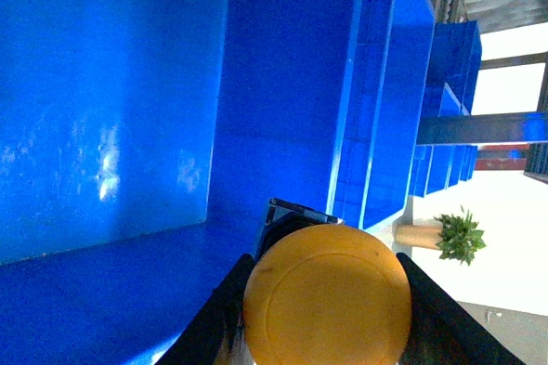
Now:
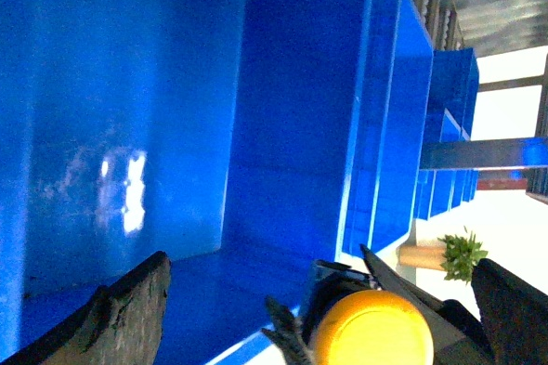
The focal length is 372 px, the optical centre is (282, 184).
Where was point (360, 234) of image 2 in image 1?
[353, 207]
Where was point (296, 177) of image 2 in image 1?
[285, 146]
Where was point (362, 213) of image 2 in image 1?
[355, 186]
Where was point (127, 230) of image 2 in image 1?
[102, 198]
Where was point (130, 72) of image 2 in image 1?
[102, 27]
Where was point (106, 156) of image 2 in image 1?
[75, 118]
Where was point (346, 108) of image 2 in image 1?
[338, 71]
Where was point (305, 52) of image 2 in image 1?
[295, 10]
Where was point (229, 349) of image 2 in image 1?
hidden
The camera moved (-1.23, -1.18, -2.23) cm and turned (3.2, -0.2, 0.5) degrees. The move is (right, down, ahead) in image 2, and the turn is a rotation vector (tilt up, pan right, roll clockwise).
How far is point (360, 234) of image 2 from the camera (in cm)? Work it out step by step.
Match in image 1: (353, 207)
Lens distortion: small
With the camera's turn undone = (353, 207) rotated by (-3.2, 0.2, -0.5) degrees = (355, 227)
Parallax in y = 227 - 234 = -7 px, too small to triangulate
Depth by eye: about 58.5 cm
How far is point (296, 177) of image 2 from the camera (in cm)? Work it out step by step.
Match in image 1: (285, 146)
Lens distortion: small
With the camera's turn undone = (285, 146) rotated by (-3.2, 0.2, -0.5) degrees = (286, 167)
Parallax in x = 286 - 296 = -10 px
Pixels from centre = 286 - 282 = 4 px
Depth = (focal length * move right - pixels from centre * move ahead) / parallax = (372 * (-1.23) - 4 * (-2.23)) / (-10) = (-457.56 - (-8.92)) / (-10) = -448.64 / (-10) = 44.9 cm
